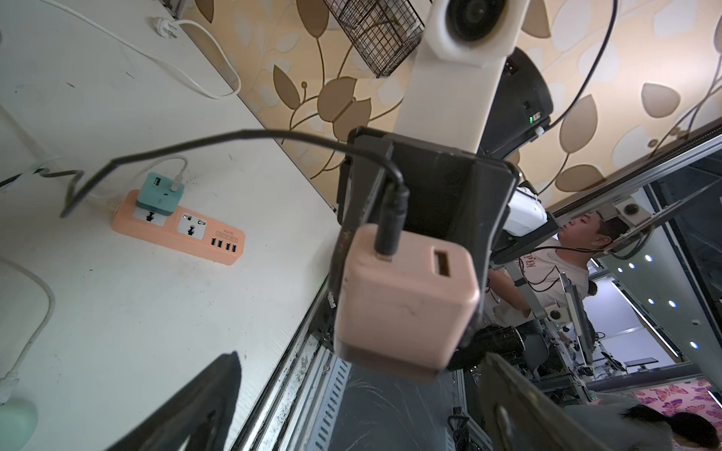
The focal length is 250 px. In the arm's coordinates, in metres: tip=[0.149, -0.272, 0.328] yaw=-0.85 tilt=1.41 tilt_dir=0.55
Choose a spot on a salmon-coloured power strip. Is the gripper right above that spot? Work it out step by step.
Salmon-coloured power strip: pixel (176, 230)
Spot straight below the gripper: (360, 367)
Offset right in the picture ≈ -0.084 m
Offset up in the picture ≈ 0.223 m
Picture right, in the arm's axes = (cos(yaw), sin(yaw)) = (cos(-0.85), sin(-0.85)) = (0.660, -0.751)
Picture up, in the arm's axes = (-sin(yaw), cos(yaw)) = (0.751, 0.660)
Move = offset right × picture right + offset up × picture up = -0.084 × (0.660, -0.751) + 0.223 × (0.751, 0.660) = (0.112, 0.210) m
New position = tip + move = (0.149, -0.272) + (0.112, 0.210) = (0.261, -0.062) m
Distance to move = √(0.112² + 0.210²) = 0.238 m
Lined up (within 0.02 m)? 0.238 ≥ 0.02, so no
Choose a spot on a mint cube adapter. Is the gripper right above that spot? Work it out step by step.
Mint cube adapter: pixel (158, 195)
Spot straight below the gripper: (360, 367)
Offset right in the picture ≈ -0.120 m
Offset up in the picture ≈ 0.227 m
Picture right, in the arm's axes = (cos(yaw), sin(yaw)) = (cos(-0.85), sin(-0.85)) = (0.660, -0.751)
Picture up, in the arm's axes = (-sin(yaw), cos(yaw)) = (0.751, 0.660)
Move = offset right × picture right + offset up × picture up = -0.120 × (0.660, -0.751) + 0.227 × (0.751, 0.660) = (0.091, 0.240) m
New position = tip + move = (0.149, -0.272) + (0.091, 0.240) = (0.240, -0.032) m
Distance to move = √(0.091² + 0.240²) = 0.257 m
Lined up (within 0.02 m)? 0.257 ≥ 0.02, so no
